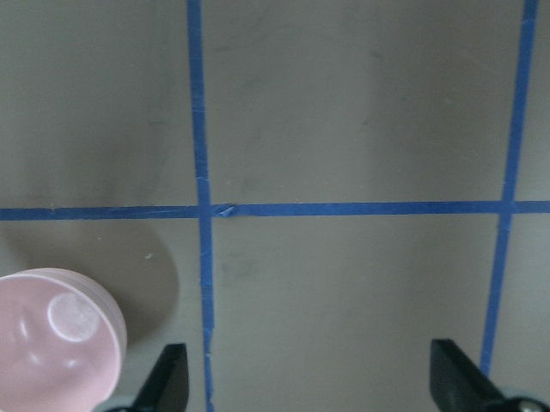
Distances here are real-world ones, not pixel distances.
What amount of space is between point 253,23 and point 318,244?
16.7 cm

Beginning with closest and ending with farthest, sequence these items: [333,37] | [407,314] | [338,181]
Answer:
[333,37], [338,181], [407,314]

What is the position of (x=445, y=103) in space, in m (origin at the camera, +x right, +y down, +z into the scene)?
(0.122, -0.075, 0.286)

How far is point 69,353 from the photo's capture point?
0.336m

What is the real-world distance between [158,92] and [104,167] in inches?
2.75

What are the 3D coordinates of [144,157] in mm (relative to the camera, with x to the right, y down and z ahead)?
(-97, -37, 295)

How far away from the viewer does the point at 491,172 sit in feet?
0.976

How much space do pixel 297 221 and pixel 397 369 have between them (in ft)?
0.507

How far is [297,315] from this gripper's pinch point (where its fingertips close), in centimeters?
16.6

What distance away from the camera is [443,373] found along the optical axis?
0.441 feet

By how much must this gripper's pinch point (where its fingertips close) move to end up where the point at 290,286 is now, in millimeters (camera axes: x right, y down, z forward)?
(-1, 5, 157)

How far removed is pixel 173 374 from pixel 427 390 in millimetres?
289

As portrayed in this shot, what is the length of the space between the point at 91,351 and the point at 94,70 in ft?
0.740

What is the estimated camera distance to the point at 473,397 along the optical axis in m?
0.113

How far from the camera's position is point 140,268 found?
0.315 m

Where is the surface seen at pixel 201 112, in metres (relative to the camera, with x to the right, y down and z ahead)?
(-0.054, -0.069, 0.288)

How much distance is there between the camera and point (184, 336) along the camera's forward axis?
329mm

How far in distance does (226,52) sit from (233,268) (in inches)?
6.31

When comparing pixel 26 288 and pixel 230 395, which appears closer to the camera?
pixel 26 288

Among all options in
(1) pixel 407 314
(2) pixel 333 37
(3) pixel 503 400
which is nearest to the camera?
(3) pixel 503 400

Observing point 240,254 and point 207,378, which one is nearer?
point 240,254

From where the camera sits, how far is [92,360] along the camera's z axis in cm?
33.1

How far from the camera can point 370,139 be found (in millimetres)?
292

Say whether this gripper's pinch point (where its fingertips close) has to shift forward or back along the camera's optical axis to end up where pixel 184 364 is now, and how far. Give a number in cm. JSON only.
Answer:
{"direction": "back", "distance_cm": 1.9}

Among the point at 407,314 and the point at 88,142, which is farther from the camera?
the point at 407,314

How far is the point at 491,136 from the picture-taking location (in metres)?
0.292

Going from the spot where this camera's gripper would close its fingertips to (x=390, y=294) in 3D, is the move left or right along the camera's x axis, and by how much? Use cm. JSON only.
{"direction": "right", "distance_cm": 7.9}
